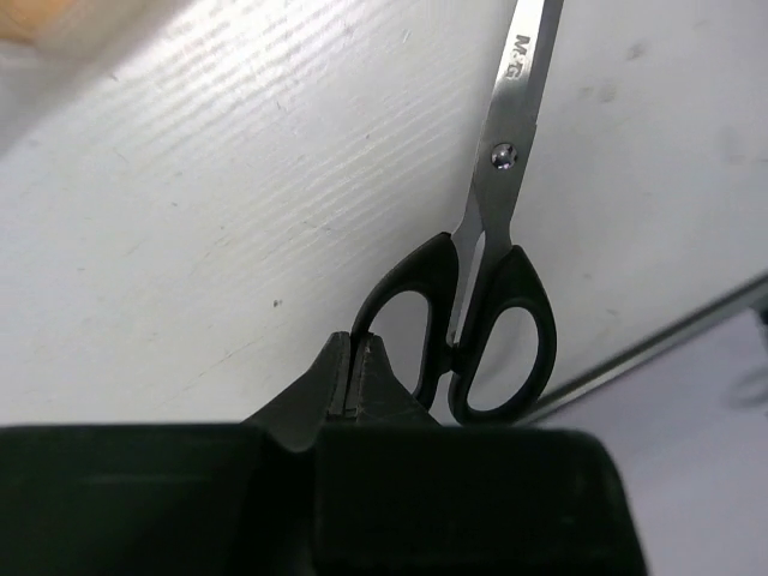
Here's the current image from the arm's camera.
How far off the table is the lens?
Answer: 173 mm
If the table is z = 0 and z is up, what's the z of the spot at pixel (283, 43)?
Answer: 0 mm
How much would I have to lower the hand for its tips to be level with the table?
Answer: 40 mm
